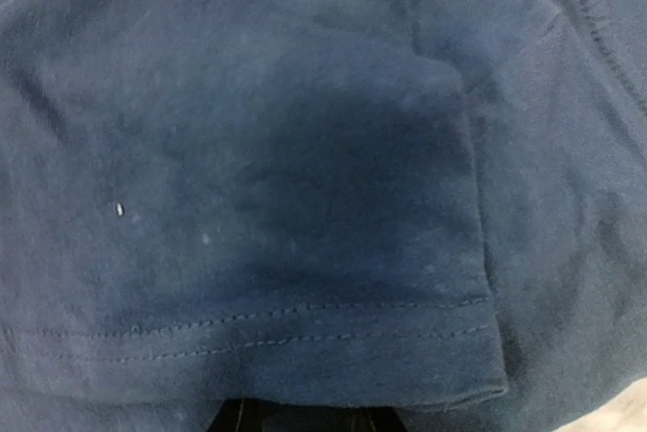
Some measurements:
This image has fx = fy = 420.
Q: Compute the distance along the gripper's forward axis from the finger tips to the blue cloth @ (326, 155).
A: 3.0 cm
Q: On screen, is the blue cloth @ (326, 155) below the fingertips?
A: no
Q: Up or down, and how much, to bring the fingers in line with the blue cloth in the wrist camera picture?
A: 5.2 cm up
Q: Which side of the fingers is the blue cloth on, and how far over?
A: 0.6 cm to the right
